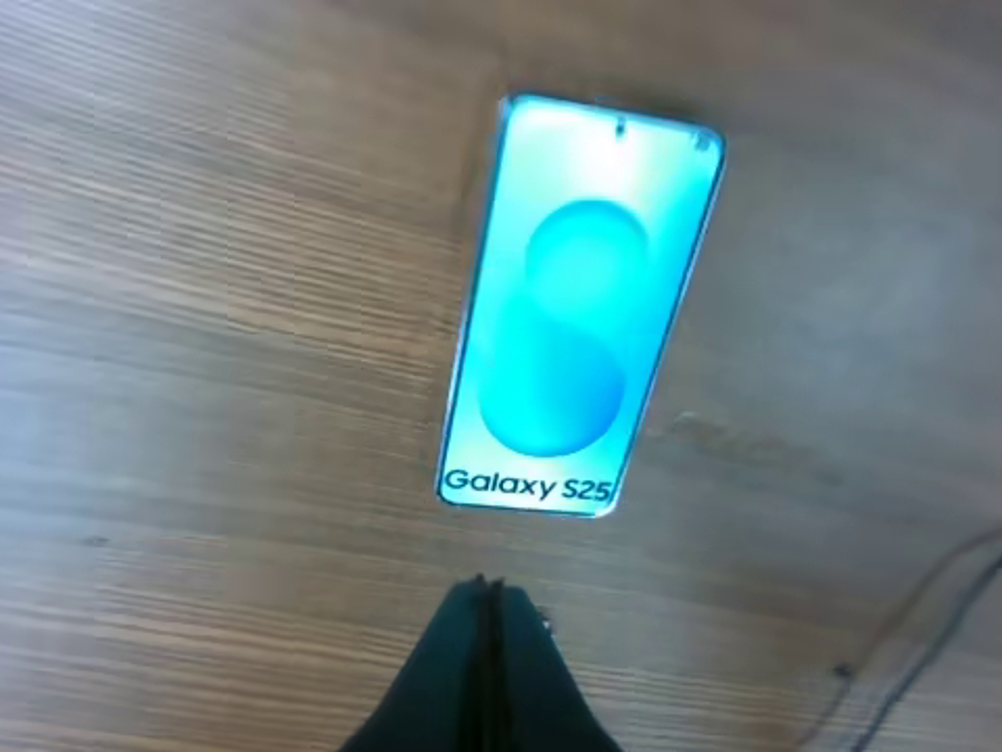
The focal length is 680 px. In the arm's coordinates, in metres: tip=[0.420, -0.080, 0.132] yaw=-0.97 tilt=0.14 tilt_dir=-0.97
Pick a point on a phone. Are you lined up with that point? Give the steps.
Phone: pixel (583, 303)
Going straight down, the gripper lands at: (434, 292)
Gap right in the picture ≈ 0.049 m
Gap up in the picture ≈ -0.003 m
Picture right, in the arm's axes = (cos(yaw), sin(yaw)) = (cos(-0.97), sin(-0.97)) = (0.565, -0.825)
Picture up, in the arm's axes = (-sin(yaw), cos(yaw)) = (0.825, 0.565)
Move = gap right × picture right + gap up × picture up = 0.049 × (0.565, -0.825) + (-0.003) × (0.825, 0.565) = (0.025, -0.042) m
Goal = tip + move = (0.420, -0.080) + (0.025, -0.042) = (0.445, -0.122) m
Length of the move = √(0.025² + (-0.042)²) = 0.049 m
Lined up (within 0.02 m)? 0.049 ≥ 0.02, so no
